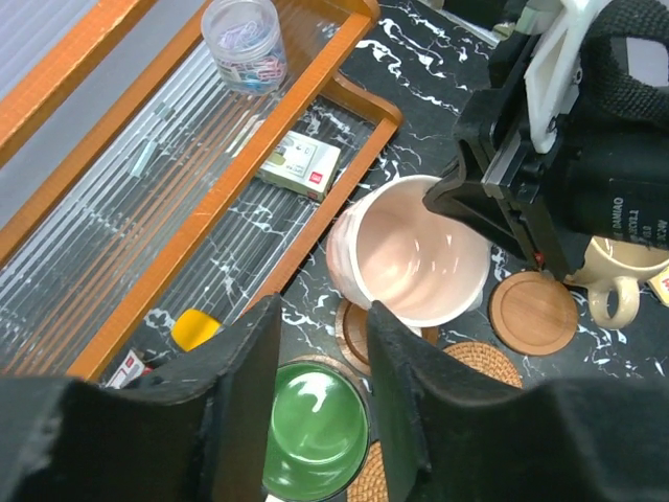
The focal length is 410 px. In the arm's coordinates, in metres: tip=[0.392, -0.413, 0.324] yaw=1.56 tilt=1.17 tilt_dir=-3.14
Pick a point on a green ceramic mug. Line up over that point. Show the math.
Green ceramic mug: at (319, 424)
Spot straight below the gripper: (337, 354)
Gap right in the picture ≈ -0.018 m
Gap up in the picture ≈ -0.069 m
Picture right, in the arm's axes = (cos(yaw), sin(yaw)) = (cos(1.56), sin(1.56)) = (0.011, 1.000)
Picture up, in the arm's axes = (-sin(yaw), cos(yaw)) = (-1.000, 0.011)
Move = gap right · picture right + gap up · picture up = -0.018 · (0.011, 1.000) + (-0.069) · (-1.000, 0.011) = (0.069, -0.019) m
New position = tip + move = (0.392, -0.413) + (0.069, -0.019) = (0.461, -0.432) m
Distance to move = √(0.069² + (-0.019)²) = 0.072 m
Lined up to begin with (within 0.02 m)? 0.072 ≥ 0.02, so no
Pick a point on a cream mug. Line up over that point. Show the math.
Cream mug: at (412, 258)
Spot straight below the gripper: (337, 354)
Gap right in the picture ≈ 0.057 m
Gap up in the picture ≈ 0.060 m
Picture right, in the arm's axes = (cos(yaw), sin(yaw)) = (cos(1.56), sin(1.56)) = (0.011, 1.000)
Picture up, in the arm's axes = (-sin(yaw), cos(yaw)) = (-1.000, 0.011)
Move = gap right · picture right + gap up · picture up = 0.057 · (0.011, 1.000) + 0.060 · (-1.000, 0.011) = (-0.059, 0.058) m
New position = tip + move = (0.392, -0.413) + (-0.059, 0.058) = (0.333, -0.355) m
Distance to move = √((-0.059)² + 0.058²) = 0.083 m
Lined up to begin with (within 0.02 m)? 0.083 ≥ 0.02, so no
